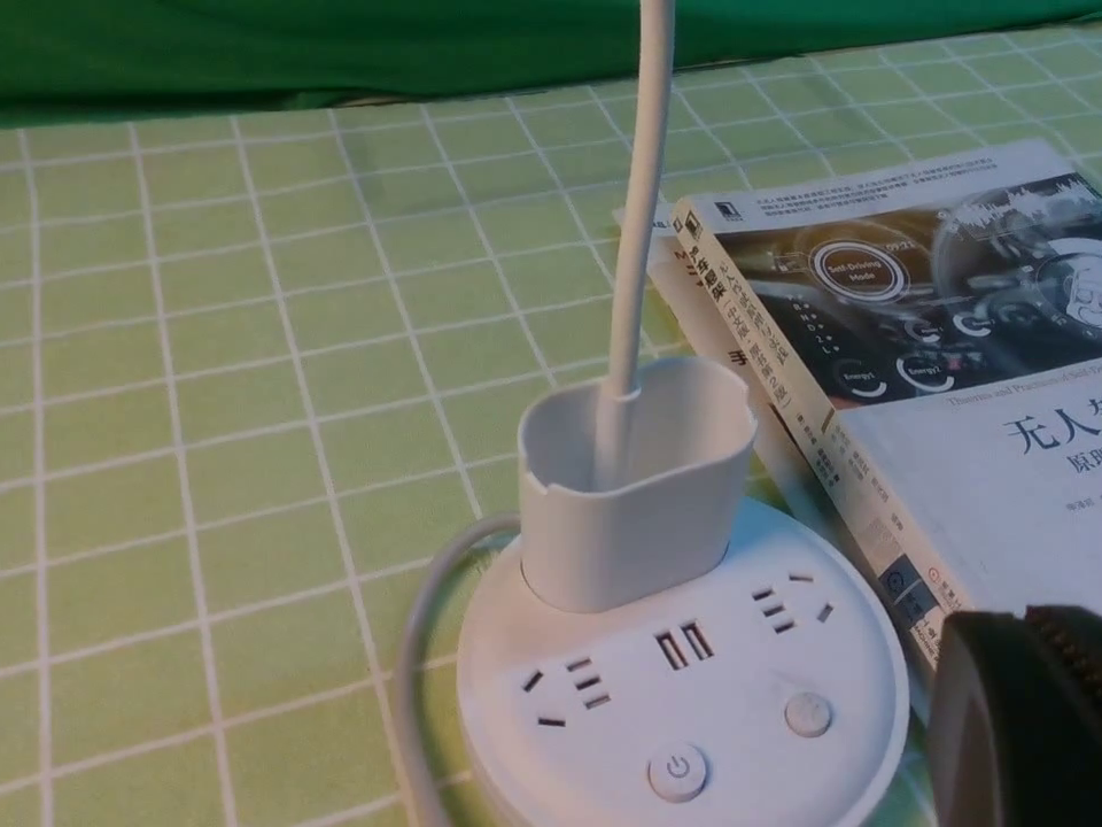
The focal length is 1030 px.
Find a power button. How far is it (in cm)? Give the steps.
Position in the image: (674, 767)
Endpoints: (649, 773), (706, 773)
Size in pixels = 706 − 649 = 57 px
Physical size ≈ 1.5 cm
Distance = focal length × physical size ÷ size in pixels = 1030 × 1.5 ÷ 57 = 27.1 cm
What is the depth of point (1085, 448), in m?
0.363
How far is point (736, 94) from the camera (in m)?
0.593
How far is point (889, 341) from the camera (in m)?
0.397
